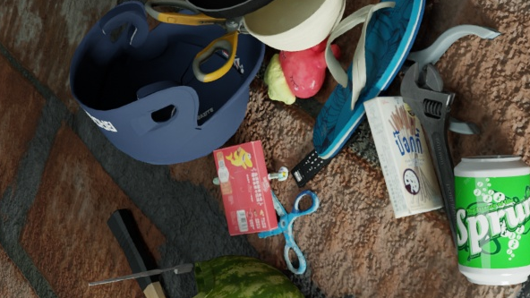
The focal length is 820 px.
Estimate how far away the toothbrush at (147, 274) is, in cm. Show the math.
Opposite edges: (87, 284), (193, 267)
Physical span parallel to the image plane ≈ 16.7 cm
Span in pixels = √((193 - 87)² + (284 - 267)²) = 107 px
Depth = focal length · physical span / span in pixels = 820 · 16.7 / 107 = 128.0 cm
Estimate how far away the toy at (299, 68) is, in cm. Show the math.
Opposite edges: (264, 72), (326, 72)
Physical span parallel to the image plane ≈ 8.8 cm
Span in pixels = 326 - 264 = 62 px
Depth = focal length · physical span / span in pixels = 820 · 8.8 / 62 = 116.4 cm
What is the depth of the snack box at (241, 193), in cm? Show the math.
Opposite edges: (236, 144), (254, 233)
Physical span parallel to the image plane ≈ 13.5 cm
Span in pixels = √((254 - 236)² + (233 - 144)²) = 91 px
Depth = focal length · physical span / span in pixels = 820 · 13.5 / 91 = 121.6 cm
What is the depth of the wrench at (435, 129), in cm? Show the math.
Opposite edges: (401, 80), (457, 238)
Physical span parallel to the image plane ≈ 20.7 cm
Span in pixels = √((457 - 401)² + (238 - 80)²) = 168 px
Depth = focal length · physical span / span in pixels = 820 · 20.7 / 168 = 101.0 cm
